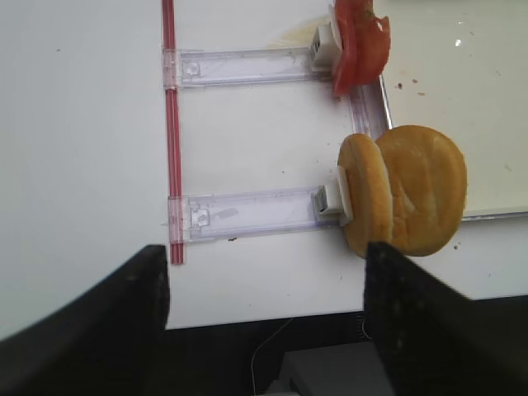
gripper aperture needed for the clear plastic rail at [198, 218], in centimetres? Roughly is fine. 3
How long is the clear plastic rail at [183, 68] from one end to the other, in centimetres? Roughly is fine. 13
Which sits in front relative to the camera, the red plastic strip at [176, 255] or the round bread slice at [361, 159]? round bread slice
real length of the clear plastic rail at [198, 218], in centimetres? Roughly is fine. 12
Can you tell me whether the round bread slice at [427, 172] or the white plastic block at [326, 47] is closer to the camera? round bread slice
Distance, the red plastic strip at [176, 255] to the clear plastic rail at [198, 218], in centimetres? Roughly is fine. 3
